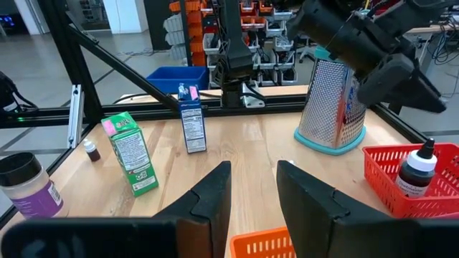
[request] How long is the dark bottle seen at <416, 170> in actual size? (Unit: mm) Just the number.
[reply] 76
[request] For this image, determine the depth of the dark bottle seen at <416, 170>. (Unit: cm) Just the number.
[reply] 29.0
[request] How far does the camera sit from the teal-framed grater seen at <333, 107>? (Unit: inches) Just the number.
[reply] 16.7
